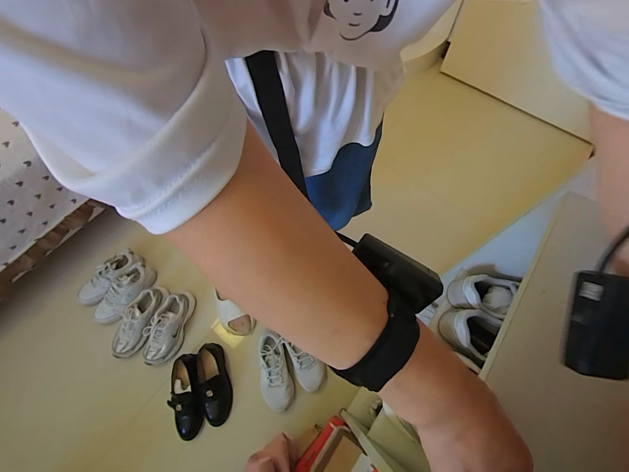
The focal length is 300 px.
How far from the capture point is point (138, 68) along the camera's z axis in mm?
107

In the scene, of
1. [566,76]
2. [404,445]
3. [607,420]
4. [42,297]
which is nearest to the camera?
[566,76]

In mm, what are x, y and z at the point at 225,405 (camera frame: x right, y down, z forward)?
(-269, 513, 917)

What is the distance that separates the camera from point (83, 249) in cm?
116.6

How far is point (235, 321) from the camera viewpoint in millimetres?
1016

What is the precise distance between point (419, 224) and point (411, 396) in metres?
1.185

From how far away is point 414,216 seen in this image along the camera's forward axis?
1.322 metres

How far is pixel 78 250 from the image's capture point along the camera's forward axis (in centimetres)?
115.1

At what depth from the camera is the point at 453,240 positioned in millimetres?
1217

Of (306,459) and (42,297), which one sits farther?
(42,297)

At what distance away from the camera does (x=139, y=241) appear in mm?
1104

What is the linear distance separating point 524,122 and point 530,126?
0.099 ft

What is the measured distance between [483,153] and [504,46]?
17.01 inches

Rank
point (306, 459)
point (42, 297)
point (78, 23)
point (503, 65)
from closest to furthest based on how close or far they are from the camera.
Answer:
point (78, 23)
point (306, 459)
point (42, 297)
point (503, 65)

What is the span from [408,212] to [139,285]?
3.563ft

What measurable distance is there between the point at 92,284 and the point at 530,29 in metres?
1.871

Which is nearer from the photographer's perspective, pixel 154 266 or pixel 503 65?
pixel 154 266

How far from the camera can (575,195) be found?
0.382 meters

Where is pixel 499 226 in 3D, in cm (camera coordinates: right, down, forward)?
(69.4, -3.6, 114.4)

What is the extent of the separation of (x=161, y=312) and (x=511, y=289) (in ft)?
3.107

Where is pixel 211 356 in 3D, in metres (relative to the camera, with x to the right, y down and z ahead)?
(-0.314, 0.370, 0.929)

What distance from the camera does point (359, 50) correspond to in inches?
9.47
